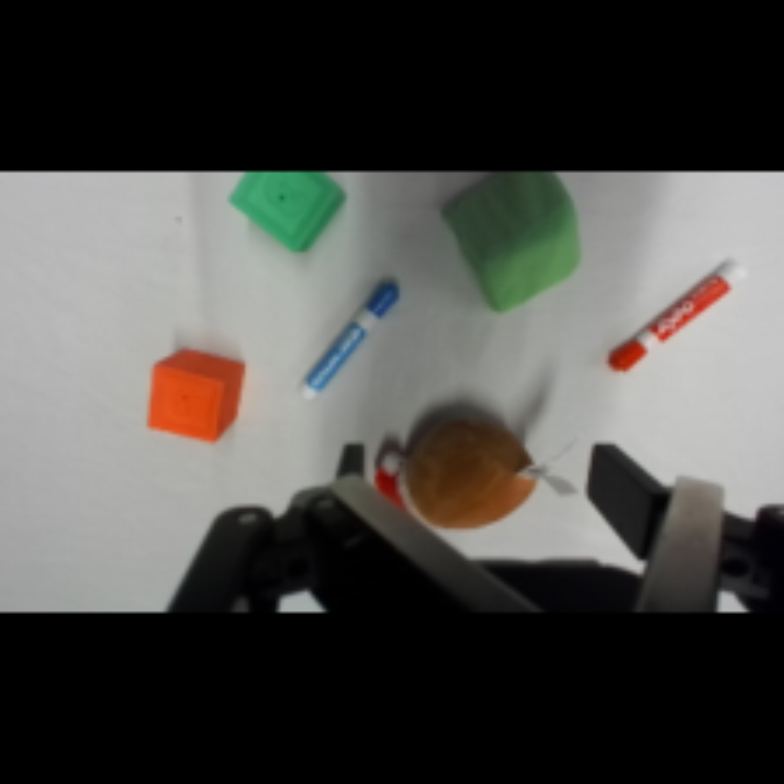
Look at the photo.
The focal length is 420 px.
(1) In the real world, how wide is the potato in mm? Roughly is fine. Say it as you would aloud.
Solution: One hundred one millimetres.
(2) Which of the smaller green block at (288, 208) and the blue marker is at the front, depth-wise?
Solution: The smaller green block.
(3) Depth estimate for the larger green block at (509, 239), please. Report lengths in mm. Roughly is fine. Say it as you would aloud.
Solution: Three hundred eighteen millimetres.
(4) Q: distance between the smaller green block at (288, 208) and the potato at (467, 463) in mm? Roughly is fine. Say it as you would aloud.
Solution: Two hundred twenty-nine millimetres.
